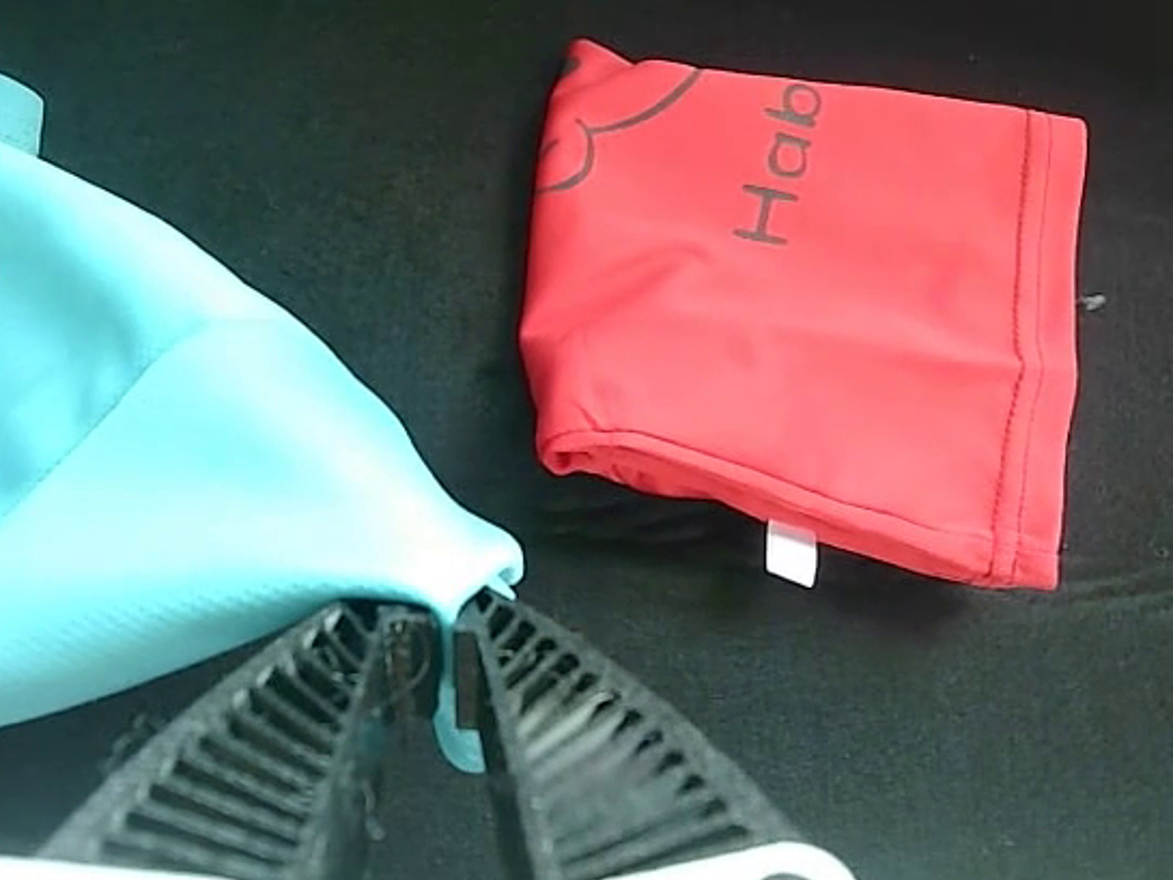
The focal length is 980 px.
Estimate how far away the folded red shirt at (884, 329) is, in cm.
27.2
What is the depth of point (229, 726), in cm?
9.9
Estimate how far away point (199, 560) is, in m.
0.141
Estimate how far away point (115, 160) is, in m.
0.267
